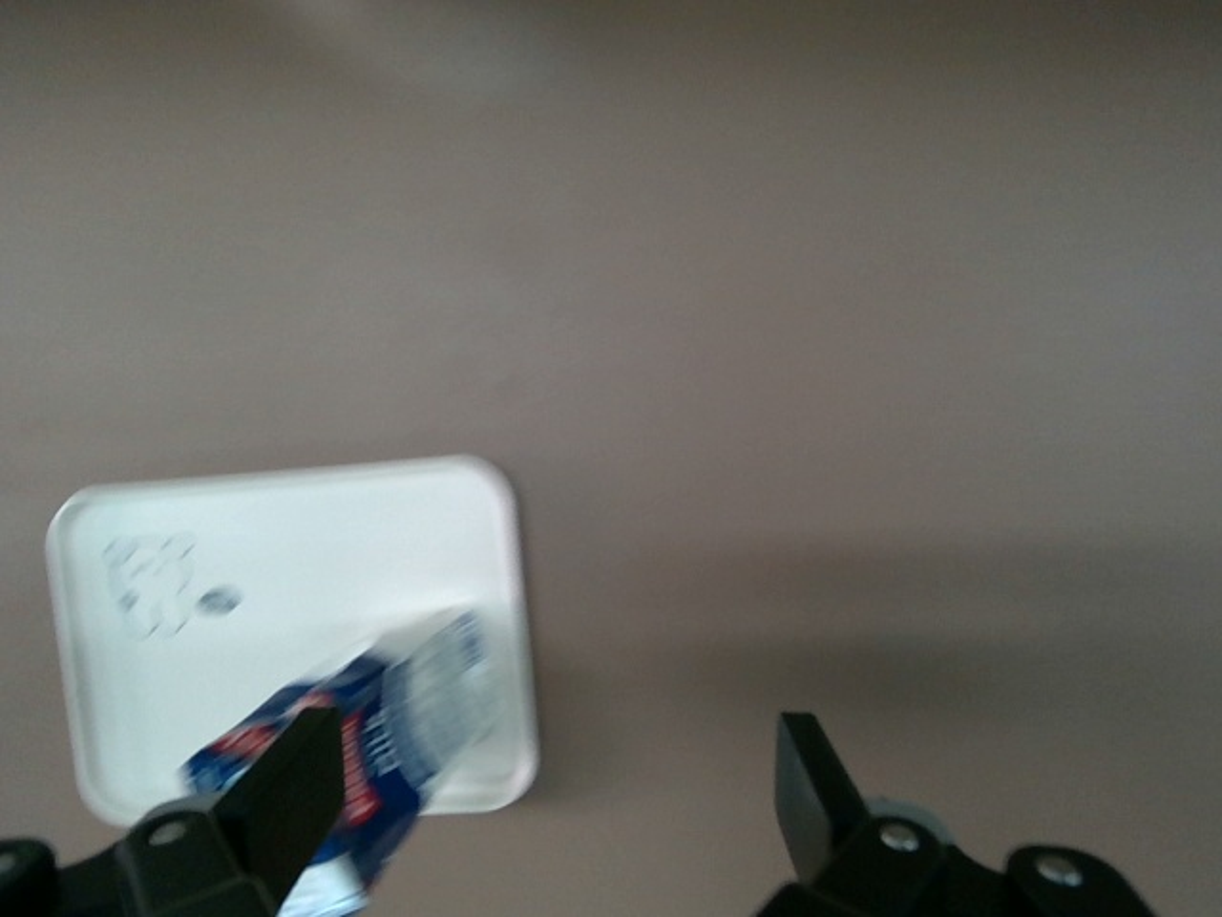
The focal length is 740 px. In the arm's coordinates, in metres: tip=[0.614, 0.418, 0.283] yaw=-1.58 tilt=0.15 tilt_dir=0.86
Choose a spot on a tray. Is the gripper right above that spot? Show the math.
Tray: pixel (289, 554)
Going straight down, the gripper lands at: (649, 552)
Offset right in the image: about -0.227 m
Offset up in the image: about 0.000 m
Image right, in the arm's axes = (cos(yaw), sin(yaw)) = (cos(-1.58), sin(-1.58)) = (-0.009, -1.000)
Image up, in the arm's axes = (-sin(yaw), cos(yaw)) = (1.000, -0.009)
Move = offset right * image right + offset up * image up = -0.227 * (-0.009, -1.000) + 0.000 * (1.000, -0.009) = (0.002, 0.227) m
New position = tip + move = (0.614, 0.418) + (0.002, 0.227) = (0.616, 0.645) m
Distance to move = sqrt(0.002^2 + 0.227^2) = 0.227 m
Lined up (within 0.02 m)? 0.227 >= 0.02, so no
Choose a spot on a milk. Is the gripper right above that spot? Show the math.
Milk: pixel (390, 736)
Going straight down, the gripper lands at: (649, 552)
Offset right in the image: about -0.102 m
Offset up in the image: about -0.058 m
Image right, in the arm's axes = (cos(yaw), sin(yaw)) = (cos(-1.58), sin(-1.58)) = (-0.009, -1.000)
Image up, in the arm's axes = (-sin(yaw), cos(yaw)) = (1.000, -0.009)
Move = offset right * image right + offset up * image up = -0.102 * (-0.009, -1.000) + (-0.058) * (1.000, -0.009) = (-0.057, 0.103) m
New position = tip + move = (0.614, 0.418) + (-0.057, 0.103) = (0.557, 0.521) m
Distance to move = sqrt((-0.057)^2 + 0.103^2) = 0.118 m
Lined up (within 0.02 m)? 0.118 >= 0.02, so no
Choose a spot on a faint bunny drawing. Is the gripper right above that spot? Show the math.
Faint bunny drawing: pixel (153, 583)
Going straight down, the gripper lands at: (649, 552)
Offset right in the image: about -0.321 m
Offset up in the image: about -0.019 m
Image right, in the arm's axes = (cos(yaw), sin(yaw)) = (cos(-1.58), sin(-1.58)) = (-0.009, -1.000)
Image up, in the arm's axes = (-sin(yaw), cos(yaw)) = (1.000, -0.009)
Move = offset right * image right + offset up * image up = -0.321 * (-0.009, -1.000) + (-0.019) * (1.000, -0.009) = (-0.016, 0.321) m
New position = tip + move = (0.614, 0.418) + (-0.016, 0.321) = (0.598, 0.739) m
Distance to move = sqrt((-0.016)^2 + 0.321^2) = 0.321 m
Lined up (within 0.02 m)? 0.321 >= 0.02, so no
